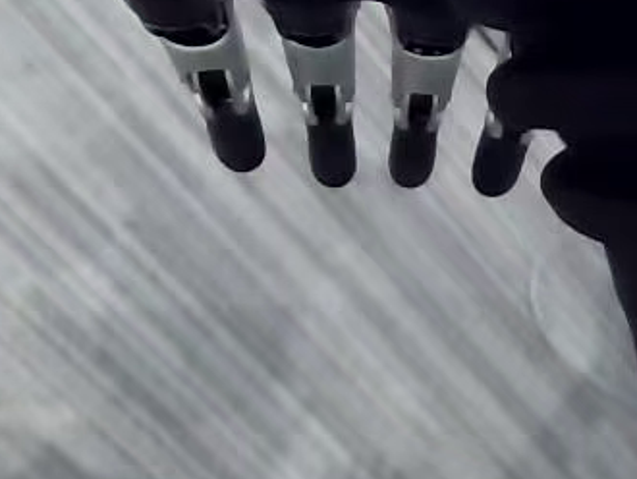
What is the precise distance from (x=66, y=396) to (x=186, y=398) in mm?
110

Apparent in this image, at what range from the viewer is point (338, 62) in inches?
5.75

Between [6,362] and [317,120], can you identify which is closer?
[317,120]

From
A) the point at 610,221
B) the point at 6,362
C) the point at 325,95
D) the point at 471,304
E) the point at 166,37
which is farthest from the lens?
the point at 471,304

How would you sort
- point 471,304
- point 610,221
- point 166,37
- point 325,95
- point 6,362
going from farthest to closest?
point 471,304 > point 6,362 > point 325,95 > point 166,37 > point 610,221

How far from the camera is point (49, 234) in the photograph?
0.602m

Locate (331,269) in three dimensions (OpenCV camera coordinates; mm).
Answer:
(15, 35, 676)

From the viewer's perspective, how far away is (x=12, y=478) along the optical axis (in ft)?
1.803

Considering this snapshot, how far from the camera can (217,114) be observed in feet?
0.518

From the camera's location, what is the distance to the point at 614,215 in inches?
2.38

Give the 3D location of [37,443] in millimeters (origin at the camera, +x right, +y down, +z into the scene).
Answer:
(-262, 192, 561)

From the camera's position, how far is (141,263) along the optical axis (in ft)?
2.038

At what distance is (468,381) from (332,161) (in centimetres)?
57.0

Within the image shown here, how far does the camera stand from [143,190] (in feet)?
2.085

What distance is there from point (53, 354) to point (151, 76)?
0.303 metres

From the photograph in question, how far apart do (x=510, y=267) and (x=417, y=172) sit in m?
0.575

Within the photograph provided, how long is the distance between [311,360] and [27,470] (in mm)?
289

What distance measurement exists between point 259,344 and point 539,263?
390 mm

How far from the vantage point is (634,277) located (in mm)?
65

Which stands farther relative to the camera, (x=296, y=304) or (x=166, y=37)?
(x=296, y=304)

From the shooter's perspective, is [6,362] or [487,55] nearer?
[6,362]

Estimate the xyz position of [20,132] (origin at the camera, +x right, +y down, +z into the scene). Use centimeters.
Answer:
(-28.6, -10.1, 61.4)

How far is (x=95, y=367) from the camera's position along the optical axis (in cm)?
58.9
